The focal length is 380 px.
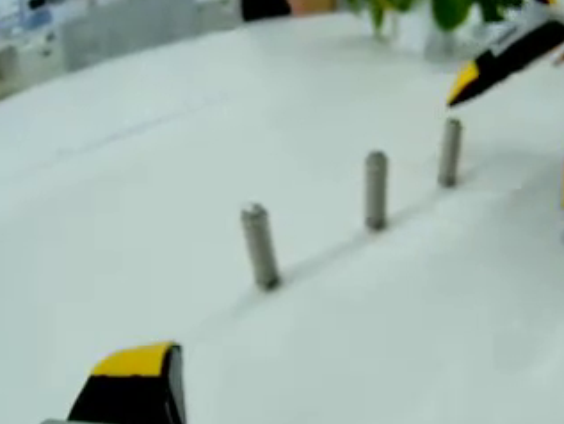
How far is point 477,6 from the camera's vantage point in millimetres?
574

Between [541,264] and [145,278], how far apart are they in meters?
0.268

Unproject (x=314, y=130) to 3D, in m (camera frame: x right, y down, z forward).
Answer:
(0.034, -0.088, 0.405)

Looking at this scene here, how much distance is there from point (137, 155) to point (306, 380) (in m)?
0.323

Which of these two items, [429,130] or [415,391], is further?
[429,130]

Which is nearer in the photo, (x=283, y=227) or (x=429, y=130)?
(x=283, y=227)

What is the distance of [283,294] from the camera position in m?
0.226

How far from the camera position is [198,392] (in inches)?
7.03

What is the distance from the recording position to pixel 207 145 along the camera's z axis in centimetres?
40.6

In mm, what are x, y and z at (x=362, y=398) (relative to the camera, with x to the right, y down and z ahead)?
(33, 90, 164)

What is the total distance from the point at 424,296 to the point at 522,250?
3.25 inches

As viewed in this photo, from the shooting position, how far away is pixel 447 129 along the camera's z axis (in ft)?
0.863

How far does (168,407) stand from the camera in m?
0.081

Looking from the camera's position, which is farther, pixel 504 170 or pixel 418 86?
pixel 418 86

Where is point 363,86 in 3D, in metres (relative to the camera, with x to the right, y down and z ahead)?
(0.114, -0.181, 0.513)

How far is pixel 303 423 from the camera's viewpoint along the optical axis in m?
0.159

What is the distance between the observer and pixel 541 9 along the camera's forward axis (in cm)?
20.0

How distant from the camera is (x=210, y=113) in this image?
19.10 inches

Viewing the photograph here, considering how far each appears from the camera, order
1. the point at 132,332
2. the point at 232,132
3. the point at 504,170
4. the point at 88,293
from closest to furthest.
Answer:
1. the point at 132,332
2. the point at 88,293
3. the point at 504,170
4. the point at 232,132

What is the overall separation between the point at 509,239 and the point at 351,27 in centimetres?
87.7

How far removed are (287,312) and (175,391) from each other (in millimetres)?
125

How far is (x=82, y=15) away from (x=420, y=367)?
1146 millimetres

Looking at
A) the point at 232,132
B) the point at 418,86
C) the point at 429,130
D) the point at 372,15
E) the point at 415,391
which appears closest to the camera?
the point at 415,391
